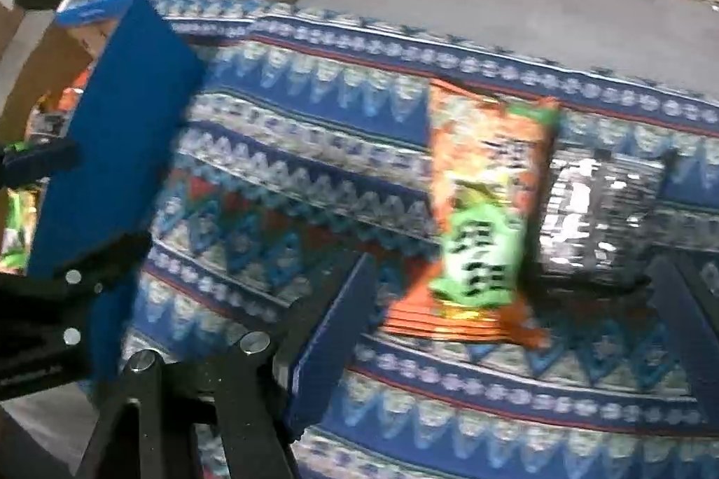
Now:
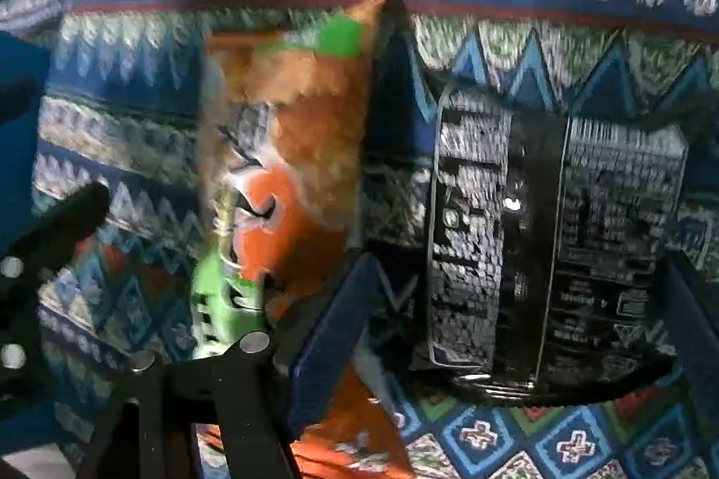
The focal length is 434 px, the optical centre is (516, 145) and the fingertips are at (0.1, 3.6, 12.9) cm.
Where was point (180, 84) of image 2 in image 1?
[375, 114]
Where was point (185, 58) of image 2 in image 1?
[381, 98]
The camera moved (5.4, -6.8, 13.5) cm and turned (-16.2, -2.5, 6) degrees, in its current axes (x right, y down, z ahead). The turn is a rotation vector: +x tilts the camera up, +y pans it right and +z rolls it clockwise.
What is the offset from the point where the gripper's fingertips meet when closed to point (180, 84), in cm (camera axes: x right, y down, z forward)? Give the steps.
Match in image 1: (375, 114)
Lens distortion: too large to triangulate
Depth by eye ≈ 14.7 cm
Right of the camera ≈ -14.7 cm
Down from the camera ≈ -2.7 cm
Offset = (right, down, depth) - fingertips = (-14.7, -2.7, 14.7) - (0.1, 3.6, 12.9) = (-14.8, -6.3, 1.8) cm
Between the fingers? no
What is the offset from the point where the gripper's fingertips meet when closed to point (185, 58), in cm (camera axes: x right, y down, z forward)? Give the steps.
Match in image 1: (381, 98)
Lens distortion: too large to triangulate
Depth by eye ≈ 14.5 cm
Right of the camera ≈ -14.3 cm
Down from the camera ≈ -3.8 cm
Offset = (right, down, depth) - fingertips = (-14.3, -3.8, 14.5) - (0.1, 3.6, 12.9) = (-14.4, -7.4, 1.6) cm
Between the fingers? no
